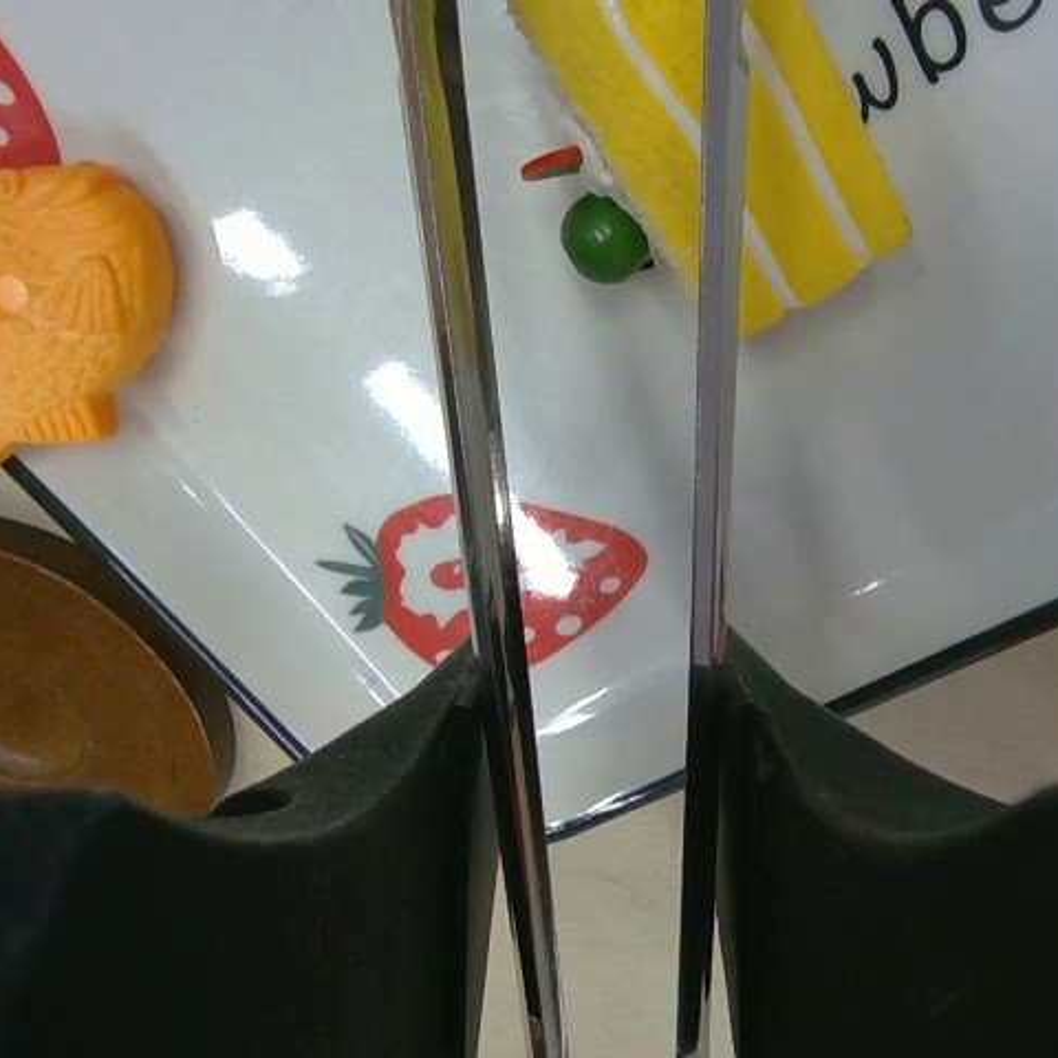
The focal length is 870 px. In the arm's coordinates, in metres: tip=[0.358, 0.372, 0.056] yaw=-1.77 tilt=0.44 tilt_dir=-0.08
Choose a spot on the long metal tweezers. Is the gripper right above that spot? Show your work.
Long metal tweezers: pixel (523, 876)
Spot straight below the gripper: (613, 541)
Offset right in the picture ≈ -0.008 m
Offset up in the picture ≈ -0.013 m
Picture right, in the arm's axes = (cos(yaw), sin(yaw)) = (cos(-1.77), sin(-1.77)) = (-0.198, -0.980)
Picture up, in the arm's axes = (-sin(yaw), cos(yaw)) = (0.980, -0.198)
Move = offset right × picture right + offset up × picture up = -0.008 × (-0.198, -0.980) + (-0.013) × (0.980, -0.198) = (-0.011, 0.010) m
Goal = tip + move = (0.358, 0.372) + (-0.011, 0.010) = (0.347, 0.382) m
Distance to move = √((-0.011)² + 0.010²) = 0.015 m
Lined up (within 0.02 m)? 0.015 < 0.02, so yes
